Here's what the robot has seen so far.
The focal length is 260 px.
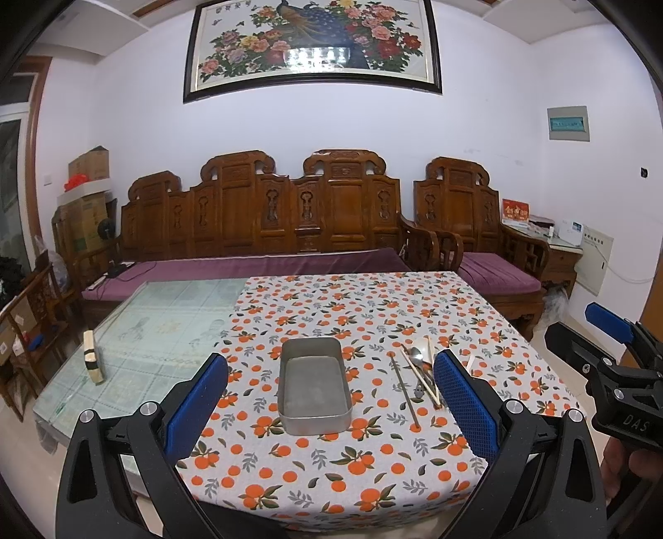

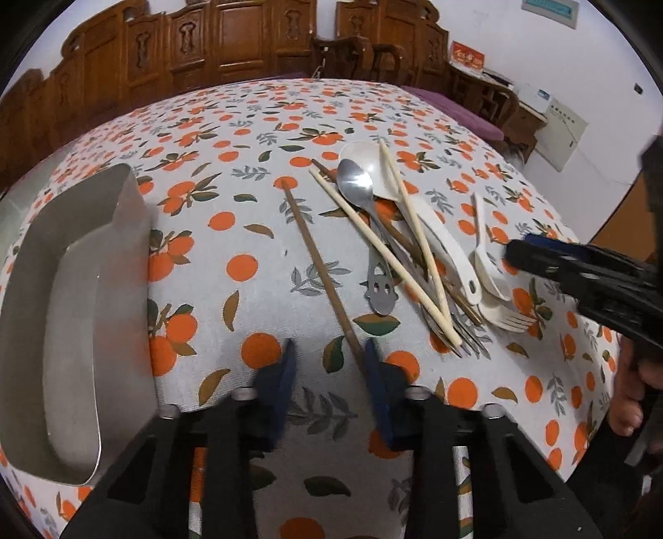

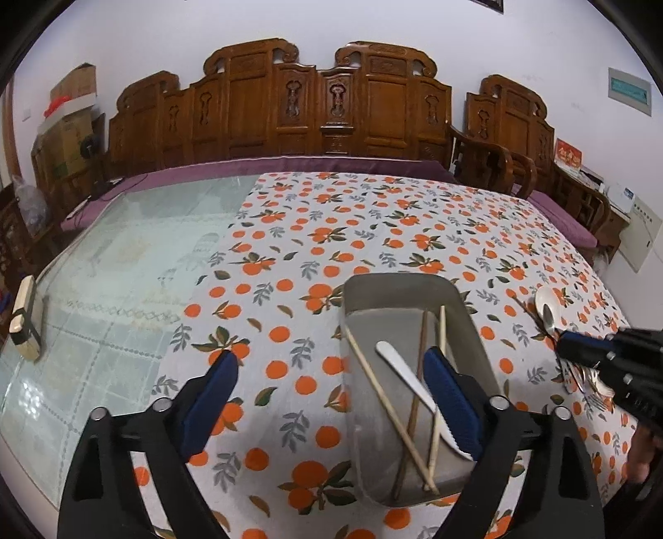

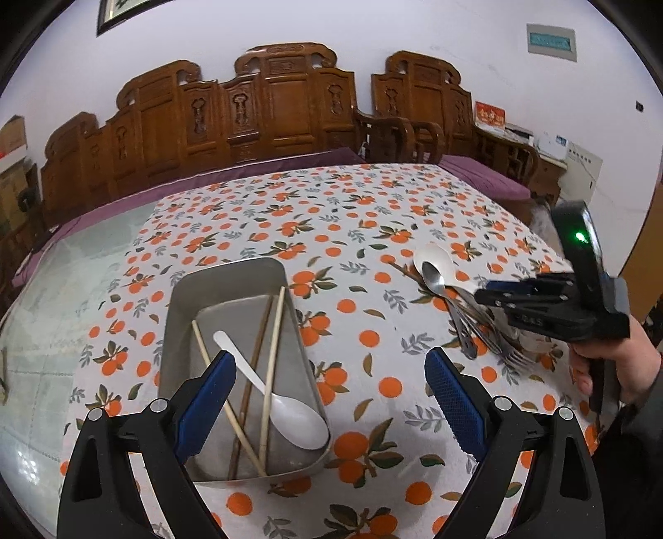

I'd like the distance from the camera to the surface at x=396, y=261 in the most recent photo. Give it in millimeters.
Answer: 344 mm from the camera.
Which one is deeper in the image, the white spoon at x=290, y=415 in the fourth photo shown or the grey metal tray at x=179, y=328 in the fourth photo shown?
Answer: That's the grey metal tray.
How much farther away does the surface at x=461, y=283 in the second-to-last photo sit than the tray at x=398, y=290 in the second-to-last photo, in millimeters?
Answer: By about 58 mm.
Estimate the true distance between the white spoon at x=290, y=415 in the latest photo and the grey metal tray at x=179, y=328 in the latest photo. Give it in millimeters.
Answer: approx 141 mm
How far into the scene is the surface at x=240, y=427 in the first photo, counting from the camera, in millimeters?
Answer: Roughly 377 mm from the viewpoint.
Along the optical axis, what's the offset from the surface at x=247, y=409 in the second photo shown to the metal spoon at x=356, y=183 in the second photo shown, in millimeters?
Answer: About 115 mm further away.
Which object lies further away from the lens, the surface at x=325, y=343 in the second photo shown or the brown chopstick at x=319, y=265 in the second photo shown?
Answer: the brown chopstick at x=319, y=265 in the second photo shown
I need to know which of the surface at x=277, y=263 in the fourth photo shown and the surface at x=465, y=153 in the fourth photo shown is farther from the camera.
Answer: That would be the surface at x=465, y=153 in the fourth photo shown.
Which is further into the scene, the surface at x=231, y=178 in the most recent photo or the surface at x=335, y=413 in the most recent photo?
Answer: It would be the surface at x=231, y=178 in the most recent photo.
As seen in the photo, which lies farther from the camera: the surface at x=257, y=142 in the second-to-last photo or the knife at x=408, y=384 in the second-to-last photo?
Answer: That's the surface at x=257, y=142 in the second-to-last photo.
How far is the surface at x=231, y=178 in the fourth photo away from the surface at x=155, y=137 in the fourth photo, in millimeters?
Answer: I get 582 mm.
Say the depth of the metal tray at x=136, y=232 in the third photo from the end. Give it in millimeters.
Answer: Maybe 132 mm.
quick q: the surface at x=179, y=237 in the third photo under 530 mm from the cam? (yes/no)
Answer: yes
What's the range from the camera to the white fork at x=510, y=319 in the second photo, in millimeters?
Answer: The camera is 152 mm from the white fork at x=510, y=319 in the second photo.
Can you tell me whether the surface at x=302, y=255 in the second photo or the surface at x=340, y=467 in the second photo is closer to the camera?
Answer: Going with the surface at x=340, y=467 in the second photo.
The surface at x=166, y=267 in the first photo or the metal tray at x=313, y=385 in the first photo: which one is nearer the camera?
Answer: The metal tray at x=313, y=385 in the first photo, I think.
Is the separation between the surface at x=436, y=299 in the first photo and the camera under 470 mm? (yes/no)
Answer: no
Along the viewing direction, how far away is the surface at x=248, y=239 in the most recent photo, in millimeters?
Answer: The depth is 388 mm.
